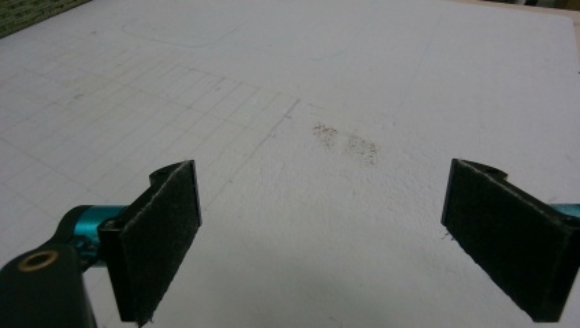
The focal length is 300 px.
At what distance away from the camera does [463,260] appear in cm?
14.6

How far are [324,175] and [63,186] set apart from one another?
170 mm

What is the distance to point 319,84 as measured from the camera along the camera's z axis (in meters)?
0.255

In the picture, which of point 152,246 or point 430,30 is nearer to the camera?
point 152,246

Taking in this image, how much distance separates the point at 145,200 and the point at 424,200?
150 mm

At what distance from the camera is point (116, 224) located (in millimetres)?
62

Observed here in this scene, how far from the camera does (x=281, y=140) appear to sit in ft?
0.692

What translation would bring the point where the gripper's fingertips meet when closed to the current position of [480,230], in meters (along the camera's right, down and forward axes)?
(0.043, 0.012, -0.032)

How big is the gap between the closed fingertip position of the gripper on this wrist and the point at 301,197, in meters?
0.066

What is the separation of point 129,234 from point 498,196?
0.285 feet

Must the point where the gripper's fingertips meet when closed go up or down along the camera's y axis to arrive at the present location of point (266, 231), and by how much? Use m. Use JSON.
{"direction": "down", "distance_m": 0.031}

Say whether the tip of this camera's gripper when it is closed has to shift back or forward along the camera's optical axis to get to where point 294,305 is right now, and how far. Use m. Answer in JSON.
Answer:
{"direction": "forward", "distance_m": 0.024}

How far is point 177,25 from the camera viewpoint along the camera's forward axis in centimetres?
35.8

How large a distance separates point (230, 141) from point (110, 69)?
0.178 meters

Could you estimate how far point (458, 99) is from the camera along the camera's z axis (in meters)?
0.231

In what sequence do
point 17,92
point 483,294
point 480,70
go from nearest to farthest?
point 483,294 → point 480,70 → point 17,92

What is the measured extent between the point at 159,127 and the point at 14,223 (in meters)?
0.104

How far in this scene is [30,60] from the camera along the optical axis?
319 mm

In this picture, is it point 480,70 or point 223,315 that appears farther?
point 480,70

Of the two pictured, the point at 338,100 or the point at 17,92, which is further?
the point at 17,92

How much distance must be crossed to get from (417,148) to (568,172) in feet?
0.280

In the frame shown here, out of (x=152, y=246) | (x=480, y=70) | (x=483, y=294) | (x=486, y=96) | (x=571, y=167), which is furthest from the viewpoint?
(x=480, y=70)

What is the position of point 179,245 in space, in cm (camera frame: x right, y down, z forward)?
(-3.2, 2.4, 8.7)

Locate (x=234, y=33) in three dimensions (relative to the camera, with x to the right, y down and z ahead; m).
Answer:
(-0.062, -0.146, 0.332)

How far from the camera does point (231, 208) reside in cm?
17.4

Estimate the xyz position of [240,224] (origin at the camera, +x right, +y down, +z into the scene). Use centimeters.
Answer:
(-2.8, 3.4, 16.7)

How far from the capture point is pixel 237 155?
20.4 cm
